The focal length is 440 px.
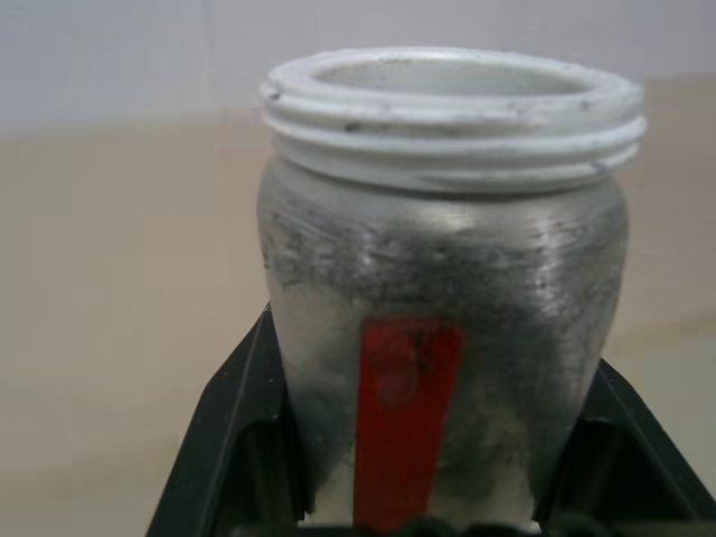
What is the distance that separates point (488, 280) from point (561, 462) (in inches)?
1.23

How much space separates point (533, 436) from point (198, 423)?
0.045 metres

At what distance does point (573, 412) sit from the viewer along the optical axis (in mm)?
61

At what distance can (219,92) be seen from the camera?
48.4 cm

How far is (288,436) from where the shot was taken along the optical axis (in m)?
0.063

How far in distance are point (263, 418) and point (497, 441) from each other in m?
0.031

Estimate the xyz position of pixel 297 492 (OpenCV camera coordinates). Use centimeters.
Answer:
(-1.0, 3.4, 6.7)

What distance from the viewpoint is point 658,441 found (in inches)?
2.39

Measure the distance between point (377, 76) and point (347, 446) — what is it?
0.185ft

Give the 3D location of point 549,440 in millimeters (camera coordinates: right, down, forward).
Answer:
(26, 24, 61)

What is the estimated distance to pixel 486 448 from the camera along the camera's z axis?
58 millimetres

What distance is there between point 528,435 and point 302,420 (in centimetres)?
3.1

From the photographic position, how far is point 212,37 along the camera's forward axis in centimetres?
45.3

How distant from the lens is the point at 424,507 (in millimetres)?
61

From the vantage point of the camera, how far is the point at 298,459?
0.066 m

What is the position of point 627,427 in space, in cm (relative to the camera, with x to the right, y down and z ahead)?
(3.7, 2.2, 6.1)

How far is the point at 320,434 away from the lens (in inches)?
2.41
